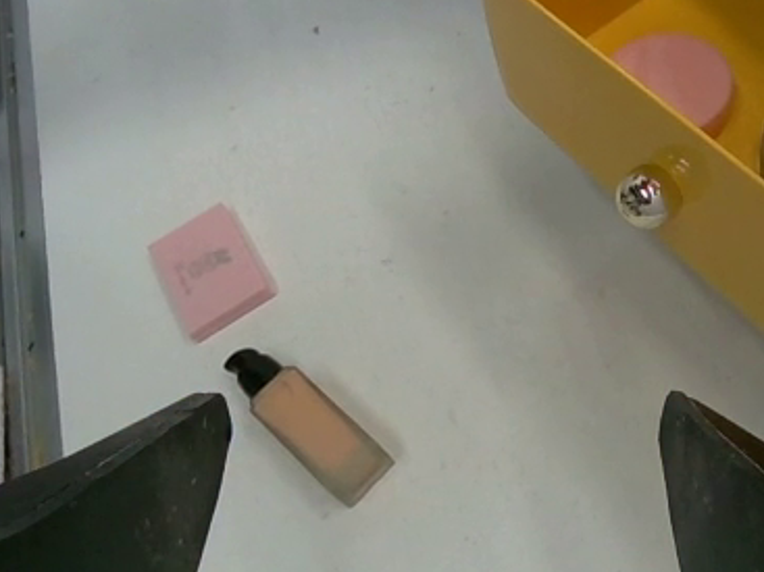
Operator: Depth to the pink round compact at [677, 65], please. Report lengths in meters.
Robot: 0.338 meters
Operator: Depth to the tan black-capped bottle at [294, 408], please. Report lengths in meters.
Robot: 0.397 meters
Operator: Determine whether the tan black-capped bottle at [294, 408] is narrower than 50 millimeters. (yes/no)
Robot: Yes
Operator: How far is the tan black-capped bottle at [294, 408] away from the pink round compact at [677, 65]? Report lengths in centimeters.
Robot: 23.5 centimeters
